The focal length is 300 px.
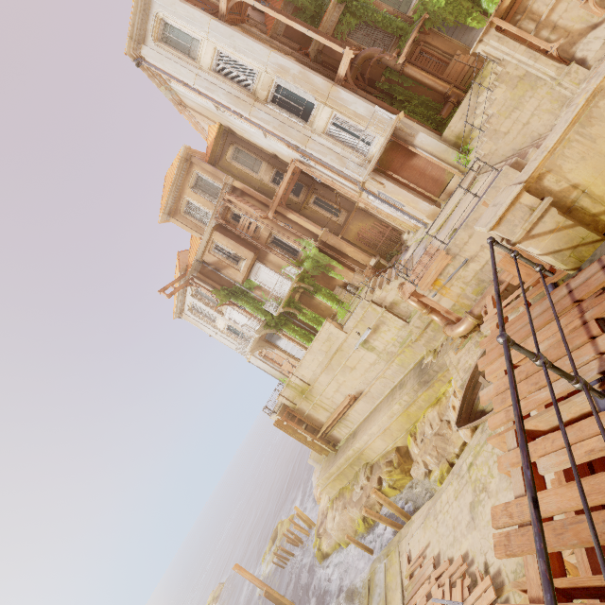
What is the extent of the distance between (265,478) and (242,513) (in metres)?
12.8

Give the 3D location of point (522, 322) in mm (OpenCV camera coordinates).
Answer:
(2862, 265, 3939)

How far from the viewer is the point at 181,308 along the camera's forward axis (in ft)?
95.2

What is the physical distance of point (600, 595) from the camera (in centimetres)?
199

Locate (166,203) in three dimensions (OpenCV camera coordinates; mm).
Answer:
(-10882, -7924, 24266)

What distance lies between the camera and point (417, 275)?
13.8m

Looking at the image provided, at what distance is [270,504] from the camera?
174 ft

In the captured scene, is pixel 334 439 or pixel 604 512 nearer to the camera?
pixel 604 512

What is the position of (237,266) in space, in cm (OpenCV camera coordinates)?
(-529, -297, 2470)

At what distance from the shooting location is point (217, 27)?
54.3 feet

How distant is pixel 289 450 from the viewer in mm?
65938

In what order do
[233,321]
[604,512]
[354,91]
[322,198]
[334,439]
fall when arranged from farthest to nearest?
[233,321] > [322,198] > [334,439] > [354,91] > [604,512]

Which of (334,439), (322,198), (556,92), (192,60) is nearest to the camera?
(556,92)

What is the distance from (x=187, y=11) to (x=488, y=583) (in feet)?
91.3

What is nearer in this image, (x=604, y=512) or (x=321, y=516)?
(x=604, y=512)

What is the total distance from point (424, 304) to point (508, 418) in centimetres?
1147

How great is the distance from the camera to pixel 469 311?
39.4ft

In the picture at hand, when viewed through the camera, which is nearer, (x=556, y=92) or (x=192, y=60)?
(x=556, y=92)

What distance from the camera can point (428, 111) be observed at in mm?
17031

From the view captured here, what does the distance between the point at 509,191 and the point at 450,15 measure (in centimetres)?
1933

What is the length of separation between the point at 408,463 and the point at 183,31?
2797 centimetres

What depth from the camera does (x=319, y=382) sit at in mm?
20578

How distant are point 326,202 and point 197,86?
1125 centimetres
